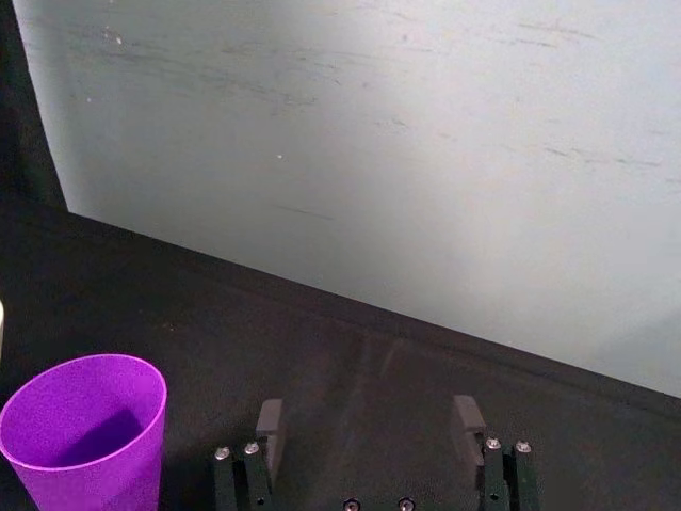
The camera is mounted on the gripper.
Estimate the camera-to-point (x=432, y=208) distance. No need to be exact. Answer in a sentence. It's 27 in away.
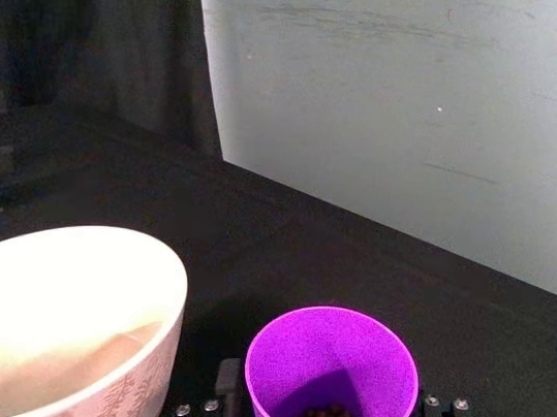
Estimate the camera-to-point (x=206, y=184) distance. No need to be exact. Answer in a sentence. It's 19 in away.
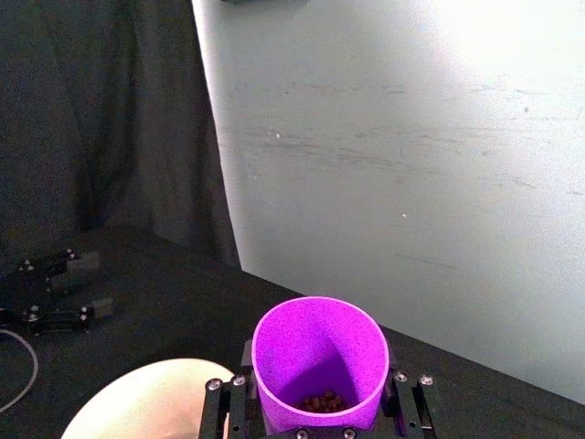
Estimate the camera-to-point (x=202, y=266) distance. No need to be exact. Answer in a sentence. It's 25 in away.
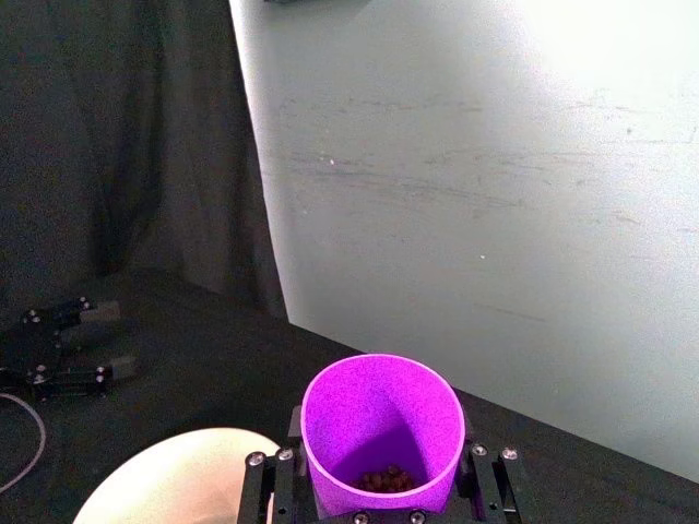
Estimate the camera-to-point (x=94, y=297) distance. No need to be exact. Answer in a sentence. It's 29 in away.
